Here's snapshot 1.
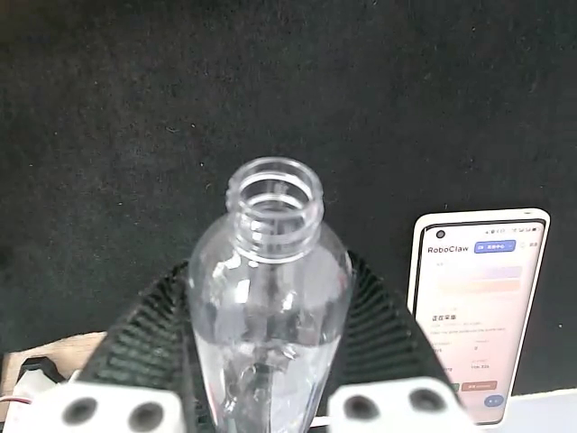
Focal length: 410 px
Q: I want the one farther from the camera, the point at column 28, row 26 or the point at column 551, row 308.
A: The point at column 551, row 308.
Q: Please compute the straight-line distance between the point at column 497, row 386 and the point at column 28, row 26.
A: 347mm.
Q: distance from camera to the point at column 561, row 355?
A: 277mm.
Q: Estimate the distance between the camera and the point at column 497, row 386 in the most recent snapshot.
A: 280mm.
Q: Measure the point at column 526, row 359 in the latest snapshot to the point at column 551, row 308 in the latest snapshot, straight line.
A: 42mm.
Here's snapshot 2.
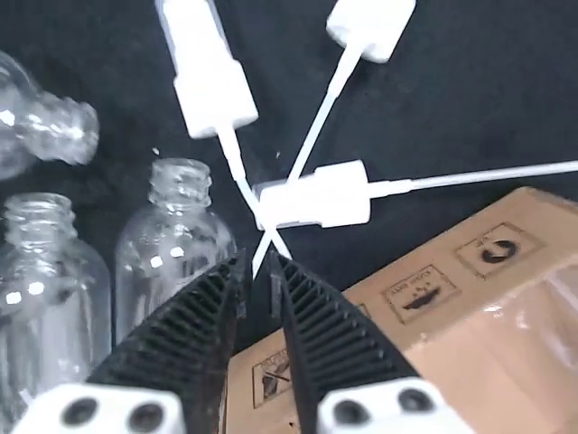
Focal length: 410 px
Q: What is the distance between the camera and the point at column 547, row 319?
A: 195mm.
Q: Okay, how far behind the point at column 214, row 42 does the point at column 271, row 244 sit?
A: 36mm.
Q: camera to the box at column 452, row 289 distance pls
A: 145mm.
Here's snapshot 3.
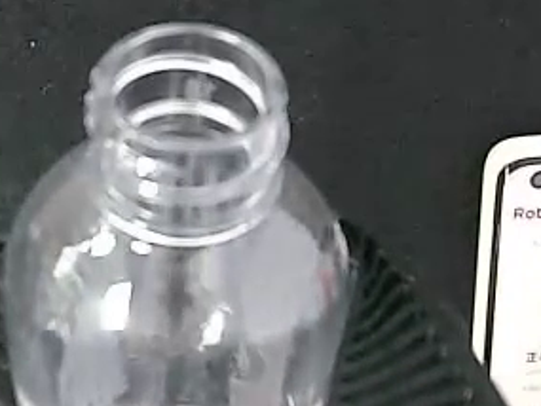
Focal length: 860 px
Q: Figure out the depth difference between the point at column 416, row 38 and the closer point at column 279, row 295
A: 118mm.
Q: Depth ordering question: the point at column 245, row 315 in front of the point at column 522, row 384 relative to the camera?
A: Yep.
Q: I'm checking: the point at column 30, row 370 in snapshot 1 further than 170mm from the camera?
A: Yep.
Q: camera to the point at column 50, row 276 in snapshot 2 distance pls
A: 141mm.
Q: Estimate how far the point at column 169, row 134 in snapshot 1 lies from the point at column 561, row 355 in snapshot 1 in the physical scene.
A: 291mm.
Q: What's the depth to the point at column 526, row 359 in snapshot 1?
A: 278mm.
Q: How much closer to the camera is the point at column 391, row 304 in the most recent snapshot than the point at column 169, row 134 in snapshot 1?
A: 100mm.
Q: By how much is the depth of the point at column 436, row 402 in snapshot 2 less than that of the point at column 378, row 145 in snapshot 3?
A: 161mm.
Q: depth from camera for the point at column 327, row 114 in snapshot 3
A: 232mm.
